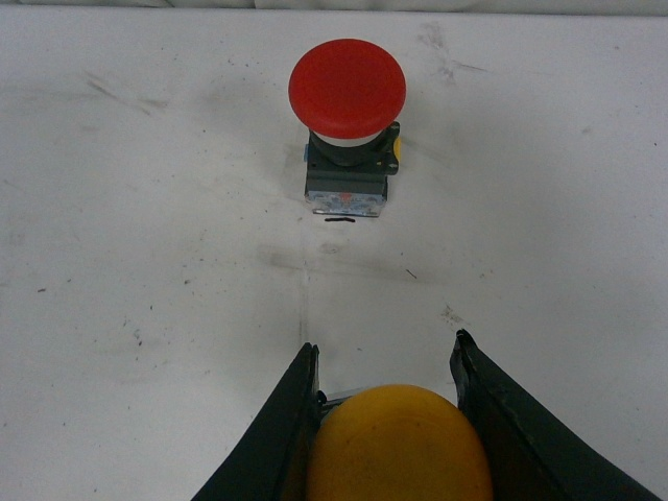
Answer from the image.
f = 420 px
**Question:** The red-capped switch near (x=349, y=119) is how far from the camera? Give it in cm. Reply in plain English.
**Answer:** In this image, the depth of the red-capped switch near (x=349, y=119) is roughly 13.1 centimeters.

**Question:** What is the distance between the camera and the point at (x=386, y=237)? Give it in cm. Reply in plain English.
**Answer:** Judging by eye, the point at (x=386, y=237) is 19.7 centimeters from the camera.

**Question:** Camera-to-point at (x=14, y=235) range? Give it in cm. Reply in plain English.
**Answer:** From the lens, the point at (x=14, y=235) is about 20.1 centimeters away.

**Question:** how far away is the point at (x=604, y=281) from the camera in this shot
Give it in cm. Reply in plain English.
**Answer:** The estimated depth of the point at (x=604, y=281) from the camera is 18.8 centimeters.

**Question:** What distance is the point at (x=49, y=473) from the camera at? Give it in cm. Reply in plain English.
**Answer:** In this image, the depth of the point at (x=49, y=473) is roughly 16.8 centimeters.

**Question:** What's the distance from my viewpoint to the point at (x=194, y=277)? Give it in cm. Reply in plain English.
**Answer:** The z-distance from the camera to the point at (x=194, y=277) is 19.2 centimeters.

